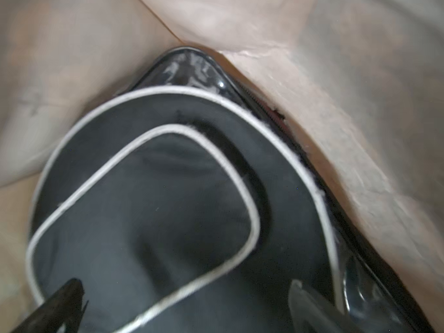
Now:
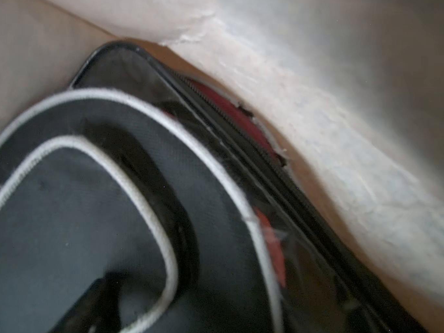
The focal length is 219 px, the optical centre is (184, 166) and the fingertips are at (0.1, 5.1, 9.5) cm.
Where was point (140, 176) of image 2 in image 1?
[232, 159]
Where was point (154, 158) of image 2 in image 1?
[238, 146]
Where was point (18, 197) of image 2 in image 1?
[119, 167]
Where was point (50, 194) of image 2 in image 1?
[149, 167]
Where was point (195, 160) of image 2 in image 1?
[274, 151]
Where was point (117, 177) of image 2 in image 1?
[221, 159]
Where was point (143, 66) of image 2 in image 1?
[211, 72]
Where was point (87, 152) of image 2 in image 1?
[196, 138]
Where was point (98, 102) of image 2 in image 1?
[192, 98]
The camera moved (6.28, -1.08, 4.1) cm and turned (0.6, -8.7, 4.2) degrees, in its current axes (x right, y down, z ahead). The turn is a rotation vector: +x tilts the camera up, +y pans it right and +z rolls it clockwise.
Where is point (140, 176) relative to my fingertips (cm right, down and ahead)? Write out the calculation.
Match in image 1: (232, 159)
Lens distortion: small
Corrected for the turn = (232, 159) rotated by (-0.6, 8.7, -4.2) degrees = (268, 156)
Disparity in x = 268 - 140 = 128 px
Pixels from centre = 268 - 184 = 84 px
Depth = (focal length · move right - pixels from centre · move ahead) / disparity = (219 · 6.28 - 84 · 4.1) / 128 = (1375.32 - 344.4) / 128 = 1030.92 / 128 = 8.1 cm
Right of the camera = (x - centre x) · depth / focal length = (140 - 184) · 8.1 / 219 = -1.6 cm
Down from the camera = (y - centre y) · depth / focal length = (176 - 166) · 8.1 / 219 = 0.4 cm
From the fingertips = (right, down, depth) - fingertips = (-1.6, 0.4, 8.1) - (0.1, 5.1, 9.5) = (-1.7, -4.7, -1.4) cm
Between the fingers? no
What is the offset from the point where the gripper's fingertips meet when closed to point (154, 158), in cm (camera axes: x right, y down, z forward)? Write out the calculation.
Match in image 1: (238, 146)
Lens distortion: small
Corrected for the turn = (238, 146) rotated by (-0.6, 8.7, -4.2) degrees = (273, 142)
Disparity in x = 273 - 154 = 119 px
Pixels from centre = 273 - 184 = 89 px
Depth = (focal length · move right - pixels from centre · move ahead) / disparity = (219 · 6.28 - 89 · 4.1) / 119 = (1375.32 - 364.9) / 119 = 1010.42 / 119 = 8.5 cm
Right of the camera = (x - centre x) · depth / focal length = (154 - 184) · 8.5 / 219 = -1.2 cm
Down from the camera = (y - centre y) · depth / focal length = (158 - 166) · 8.5 / 219 = -0.3 cm
From the fingertips = (right, down, depth) - fingertips = (-1.2, -0.3, 8.5) - (0.1, 5.1, 9.5) = (-1.3, -5.4, -1.0) cm
Between the fingers? no
